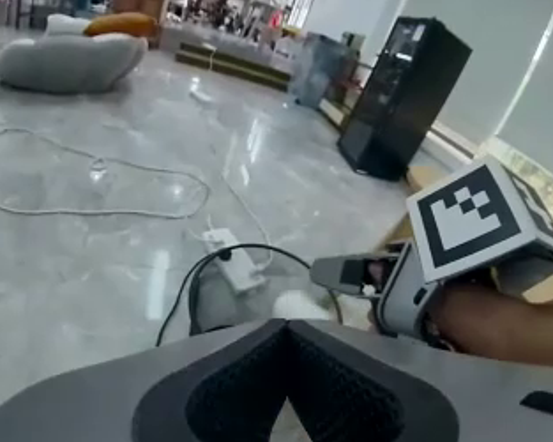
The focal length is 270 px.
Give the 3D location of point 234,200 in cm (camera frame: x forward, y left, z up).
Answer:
(99.6, 15.9, 7.5)

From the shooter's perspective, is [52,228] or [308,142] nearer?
[52,228]

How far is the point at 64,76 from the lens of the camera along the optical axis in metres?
1.054

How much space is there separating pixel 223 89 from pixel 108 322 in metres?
2.193

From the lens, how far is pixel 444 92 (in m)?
1.381

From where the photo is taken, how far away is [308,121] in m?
2.288

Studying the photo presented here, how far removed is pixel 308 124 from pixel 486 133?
1401 mm

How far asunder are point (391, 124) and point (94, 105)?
5.569 feet

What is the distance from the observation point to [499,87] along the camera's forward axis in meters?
1.370

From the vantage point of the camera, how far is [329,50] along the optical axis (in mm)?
2394

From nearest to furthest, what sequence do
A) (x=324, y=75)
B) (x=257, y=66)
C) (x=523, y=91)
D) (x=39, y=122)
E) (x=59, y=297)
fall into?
1. (x=59, y=297)
2. (x=39, y=122)
3. (x=523, y=91)
4. (x=324, y=75)
5. (x=257, y=66)

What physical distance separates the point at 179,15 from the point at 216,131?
203.56 inches

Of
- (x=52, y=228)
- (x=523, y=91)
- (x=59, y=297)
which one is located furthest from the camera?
(x=523, y=91)

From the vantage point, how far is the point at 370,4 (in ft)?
7.826

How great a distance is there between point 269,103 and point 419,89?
1395mm

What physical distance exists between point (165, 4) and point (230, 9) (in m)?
4.590

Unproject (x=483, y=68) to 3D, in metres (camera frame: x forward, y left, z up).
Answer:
(1.466, -1.530, 1.087)

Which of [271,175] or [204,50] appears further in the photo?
[204,50]

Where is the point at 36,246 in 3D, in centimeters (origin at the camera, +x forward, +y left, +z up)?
(55.0, 60.5, -8.1)

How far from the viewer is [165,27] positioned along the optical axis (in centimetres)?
266.7

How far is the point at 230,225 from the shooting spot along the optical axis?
887 millimetres

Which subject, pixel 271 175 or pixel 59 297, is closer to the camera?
pixel 59 297

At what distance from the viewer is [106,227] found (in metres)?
0.687
